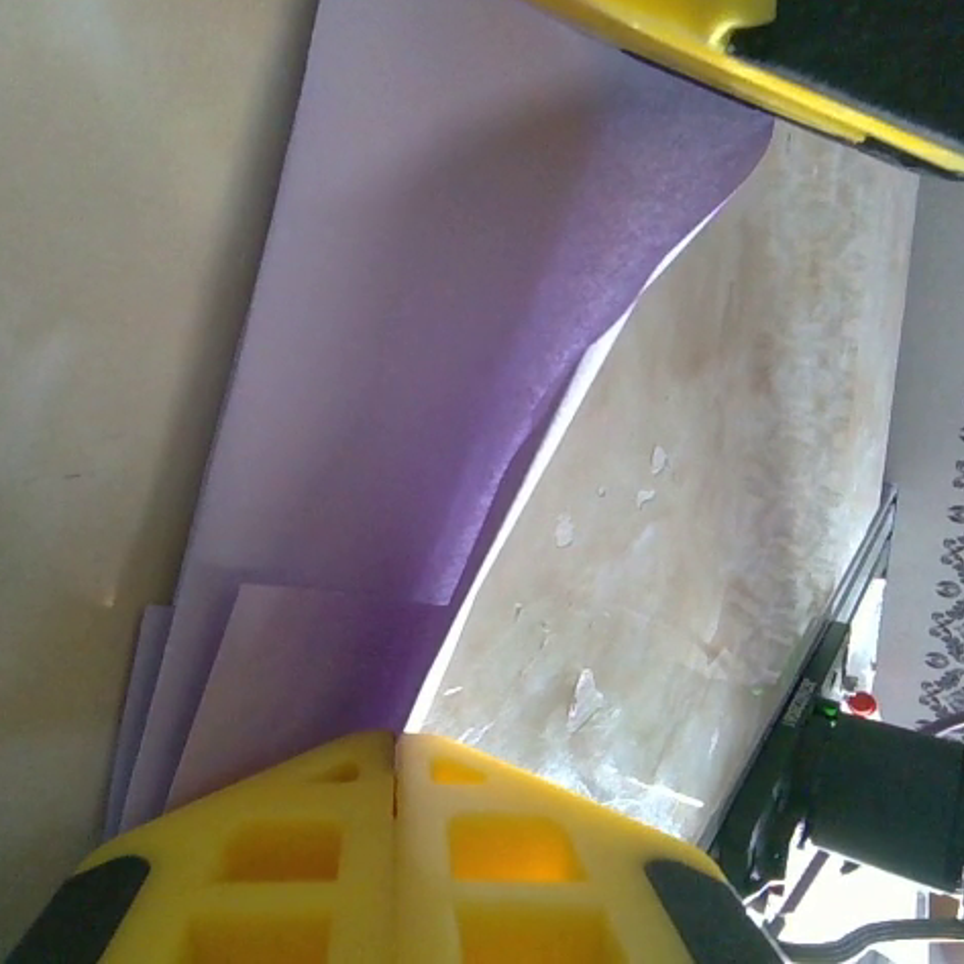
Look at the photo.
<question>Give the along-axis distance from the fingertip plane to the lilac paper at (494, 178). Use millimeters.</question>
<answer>45mm</answer>
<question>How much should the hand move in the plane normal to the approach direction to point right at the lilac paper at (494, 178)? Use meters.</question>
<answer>Right 0.013m, up 0.061m</answer>
